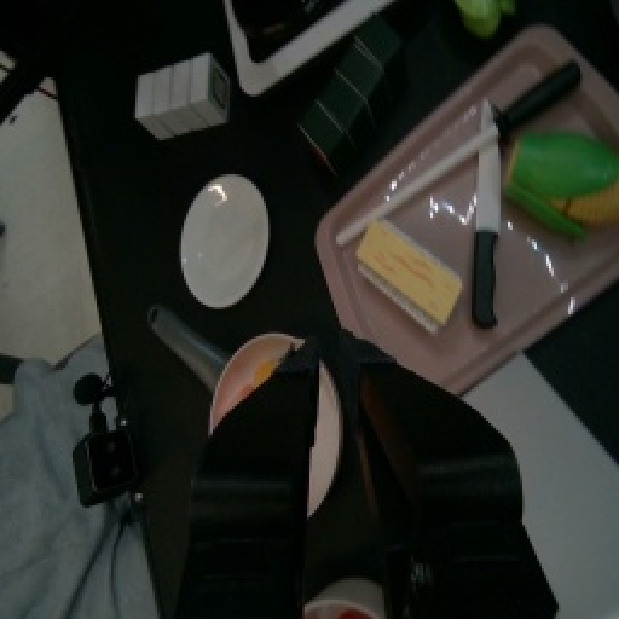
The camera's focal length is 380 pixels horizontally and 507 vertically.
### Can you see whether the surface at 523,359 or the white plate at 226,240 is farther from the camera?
Looks like the white plate at 226,240.

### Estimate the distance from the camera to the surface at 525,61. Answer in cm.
It's roughly 28.0 cm from the lens.

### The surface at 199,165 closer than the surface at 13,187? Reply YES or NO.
YES

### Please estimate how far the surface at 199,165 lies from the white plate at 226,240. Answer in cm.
Roughly 7.7 cm.

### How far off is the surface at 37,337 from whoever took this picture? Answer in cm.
Somewhere near 105.4 cm.

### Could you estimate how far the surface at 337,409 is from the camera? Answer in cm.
It's 28.8 cm away.

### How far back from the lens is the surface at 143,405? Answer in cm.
It's roughly 38.6 cm from the lens.

